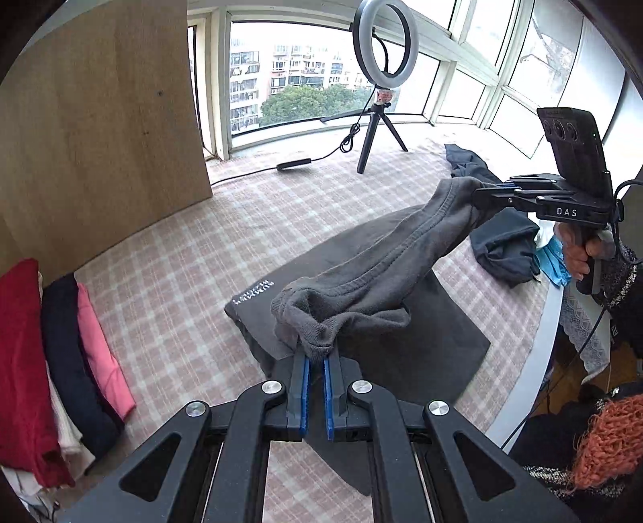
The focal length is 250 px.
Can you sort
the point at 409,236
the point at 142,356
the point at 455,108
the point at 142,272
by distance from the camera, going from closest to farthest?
the point at 409,236, the point at 142,356, the point at 142,272, the point at 455,108

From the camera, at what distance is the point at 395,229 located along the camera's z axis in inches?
6.70

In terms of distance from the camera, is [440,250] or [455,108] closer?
[440,250]

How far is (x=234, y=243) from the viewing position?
34.8 centimetres

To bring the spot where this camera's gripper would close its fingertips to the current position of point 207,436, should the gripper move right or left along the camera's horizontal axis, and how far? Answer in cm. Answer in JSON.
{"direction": "left", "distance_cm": 3.3}

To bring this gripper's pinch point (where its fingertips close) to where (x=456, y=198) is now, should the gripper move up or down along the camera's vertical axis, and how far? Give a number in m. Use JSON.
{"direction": "up", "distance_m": 0.099}

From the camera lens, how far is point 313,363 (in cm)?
9.5

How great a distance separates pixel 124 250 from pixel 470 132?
1.472 m

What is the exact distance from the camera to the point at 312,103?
0.570 meters

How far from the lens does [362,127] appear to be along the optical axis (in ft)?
2.203

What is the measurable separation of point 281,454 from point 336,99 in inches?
31.70

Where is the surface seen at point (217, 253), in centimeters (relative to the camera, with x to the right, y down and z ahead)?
(-14.3, -2.6, 33.5)

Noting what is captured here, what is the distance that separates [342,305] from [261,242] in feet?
0.817

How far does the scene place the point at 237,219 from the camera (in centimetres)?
37.6

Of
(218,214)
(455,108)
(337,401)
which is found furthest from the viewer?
(455,108)

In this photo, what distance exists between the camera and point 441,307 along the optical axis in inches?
12.60

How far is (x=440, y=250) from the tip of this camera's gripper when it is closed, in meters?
0.116

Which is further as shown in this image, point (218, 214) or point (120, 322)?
point (218, 214)

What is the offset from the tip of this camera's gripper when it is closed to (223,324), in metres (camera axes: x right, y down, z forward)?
(-0.112, 0.029, 0.148)

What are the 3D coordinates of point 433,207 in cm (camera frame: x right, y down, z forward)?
(9.8, -5.4, 18.7)

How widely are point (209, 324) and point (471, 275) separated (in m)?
0.418

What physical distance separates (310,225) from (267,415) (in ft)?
1.118

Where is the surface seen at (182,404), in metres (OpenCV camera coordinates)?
(-0.149, 0.146, 0.216)

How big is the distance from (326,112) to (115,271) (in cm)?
66.5

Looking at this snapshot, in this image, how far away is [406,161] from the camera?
1.887ft

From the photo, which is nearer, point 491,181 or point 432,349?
point 432,349

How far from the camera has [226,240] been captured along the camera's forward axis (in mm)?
350
